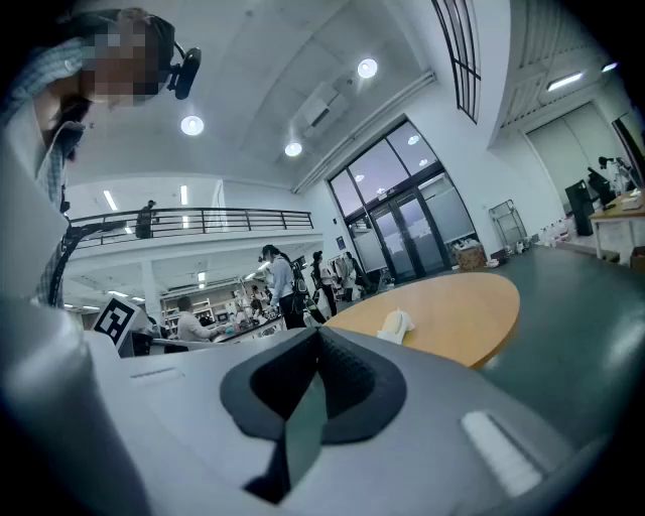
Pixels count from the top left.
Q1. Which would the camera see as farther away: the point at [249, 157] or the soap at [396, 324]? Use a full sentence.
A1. Measured from the camera, the farther of the point at [249, 157] and the soap at [396, 324] is the point at [249, 157].

